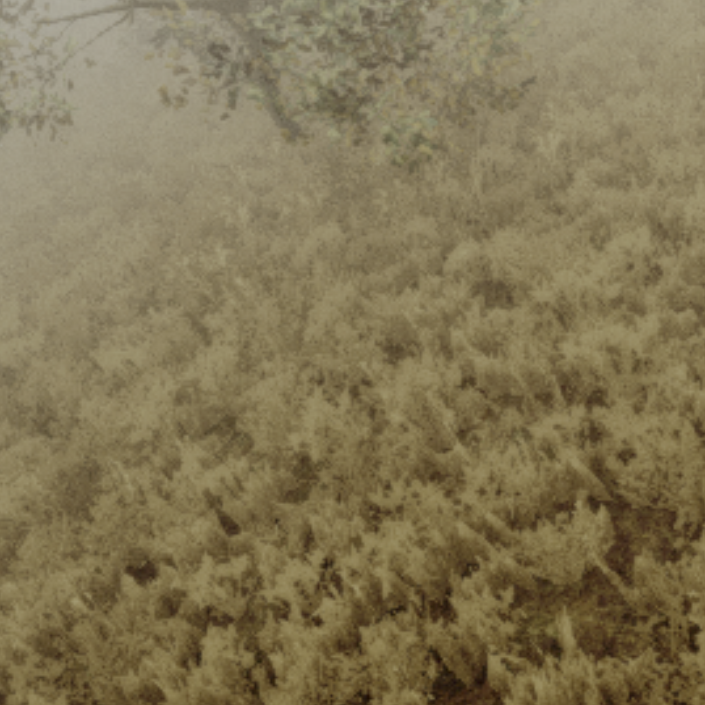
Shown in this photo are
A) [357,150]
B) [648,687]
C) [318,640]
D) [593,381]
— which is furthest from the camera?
[357,150]

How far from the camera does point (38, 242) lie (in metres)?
12.5

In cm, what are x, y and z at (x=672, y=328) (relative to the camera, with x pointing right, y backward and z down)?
(232, -605, -21)

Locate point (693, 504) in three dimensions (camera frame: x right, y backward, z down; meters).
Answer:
(1.86, -4.75, 0.78)

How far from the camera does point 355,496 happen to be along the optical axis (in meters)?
5.76

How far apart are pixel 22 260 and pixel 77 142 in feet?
16.3

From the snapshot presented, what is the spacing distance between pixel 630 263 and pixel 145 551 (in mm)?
4315

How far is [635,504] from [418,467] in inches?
57.9

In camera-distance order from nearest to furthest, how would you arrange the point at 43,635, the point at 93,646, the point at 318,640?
the point at 318,640 < the point at 93,646 < the point at 43,635

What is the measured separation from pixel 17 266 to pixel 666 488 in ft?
34.2

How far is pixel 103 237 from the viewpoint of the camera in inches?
452

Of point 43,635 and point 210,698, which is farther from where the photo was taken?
point 43,635

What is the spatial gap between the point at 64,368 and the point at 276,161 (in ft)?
13.4

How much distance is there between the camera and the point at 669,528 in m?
5.00

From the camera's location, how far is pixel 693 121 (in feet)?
25.4

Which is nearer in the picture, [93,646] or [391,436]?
[93,646]

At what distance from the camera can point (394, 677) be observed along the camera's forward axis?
15.1 feet

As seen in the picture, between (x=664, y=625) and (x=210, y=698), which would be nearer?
(x=664, y=625)

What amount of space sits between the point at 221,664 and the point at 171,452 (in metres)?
1.98

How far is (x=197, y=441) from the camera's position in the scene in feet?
23.8

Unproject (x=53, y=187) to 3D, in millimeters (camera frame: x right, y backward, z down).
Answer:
(-4999, -14065, -2854)

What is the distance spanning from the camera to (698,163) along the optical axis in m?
7.01

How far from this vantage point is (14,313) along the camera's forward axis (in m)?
10.4
